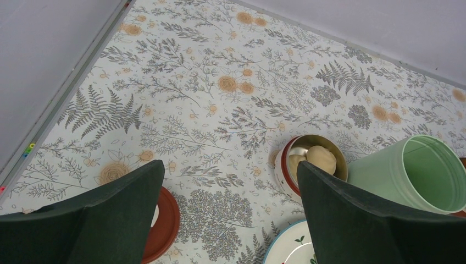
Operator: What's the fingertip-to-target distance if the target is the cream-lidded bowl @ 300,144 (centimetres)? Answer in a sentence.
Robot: I estimate 28.7 centimeters.
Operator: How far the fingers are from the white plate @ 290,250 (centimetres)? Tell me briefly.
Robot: Estimated at 28.6 centimeters.
